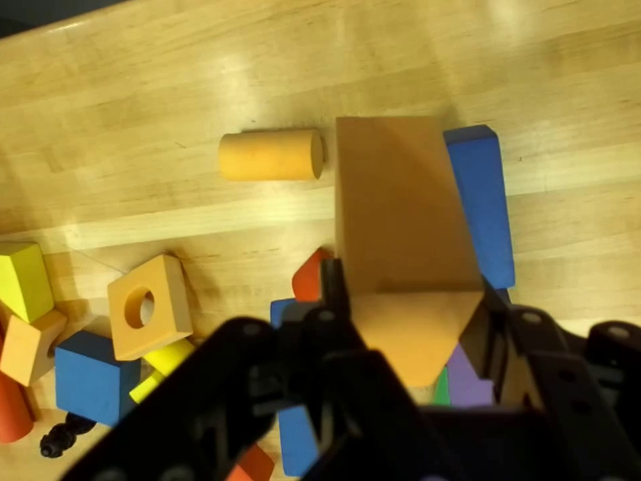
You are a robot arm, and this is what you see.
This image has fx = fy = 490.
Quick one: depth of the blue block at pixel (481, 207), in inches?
9.1 in or so.
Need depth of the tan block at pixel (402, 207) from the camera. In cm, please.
Looks like 14.5 cm.
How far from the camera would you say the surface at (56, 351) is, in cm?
48.1 cm.
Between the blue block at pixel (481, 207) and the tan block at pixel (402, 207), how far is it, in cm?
10.0 cm or so.
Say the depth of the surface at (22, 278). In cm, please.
About 46.9 cm.
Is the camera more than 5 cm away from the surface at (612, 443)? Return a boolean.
True
